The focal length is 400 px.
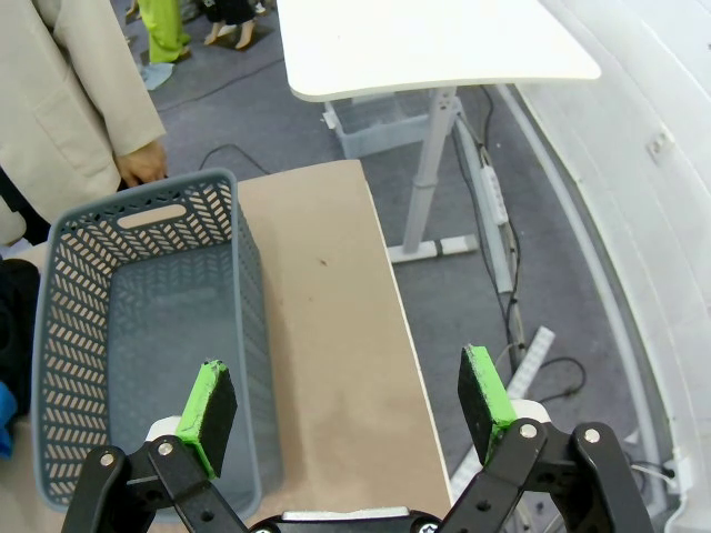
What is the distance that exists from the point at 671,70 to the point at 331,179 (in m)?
1.072

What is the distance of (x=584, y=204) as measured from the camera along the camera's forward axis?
58.04 inches

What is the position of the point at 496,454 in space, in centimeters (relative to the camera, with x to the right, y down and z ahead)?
(3.2, 4.1, 8.2)

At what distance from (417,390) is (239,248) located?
221 millimetres

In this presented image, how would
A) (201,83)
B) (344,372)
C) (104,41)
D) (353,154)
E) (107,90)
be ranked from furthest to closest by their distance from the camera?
(201,83), (353,154), (107,90), (104,41), (344,372)

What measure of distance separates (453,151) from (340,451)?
1.533 meters

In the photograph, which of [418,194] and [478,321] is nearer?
[418,194]

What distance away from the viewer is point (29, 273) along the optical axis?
17.50 inches

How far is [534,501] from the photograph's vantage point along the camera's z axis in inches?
43.79

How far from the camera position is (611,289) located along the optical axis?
1.377 m

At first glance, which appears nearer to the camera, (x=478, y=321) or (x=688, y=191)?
(x=688, y=191)

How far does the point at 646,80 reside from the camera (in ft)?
2.990

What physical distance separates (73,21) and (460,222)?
4.578 ft

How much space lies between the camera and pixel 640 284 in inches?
47.78

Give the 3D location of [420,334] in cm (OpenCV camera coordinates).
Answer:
(21.8, 20.7, 136.0)

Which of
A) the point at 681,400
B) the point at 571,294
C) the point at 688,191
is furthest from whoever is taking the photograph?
the point at 571,294

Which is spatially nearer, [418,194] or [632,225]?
[418,194]

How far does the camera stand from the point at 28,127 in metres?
0.456

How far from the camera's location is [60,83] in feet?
1.478

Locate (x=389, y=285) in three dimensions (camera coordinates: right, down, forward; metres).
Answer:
(0.036, 0.013, 0.444)

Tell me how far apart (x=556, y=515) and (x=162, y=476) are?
145.5 cm

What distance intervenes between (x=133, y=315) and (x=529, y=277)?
1.342 meters

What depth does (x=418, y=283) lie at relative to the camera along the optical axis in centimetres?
143.3
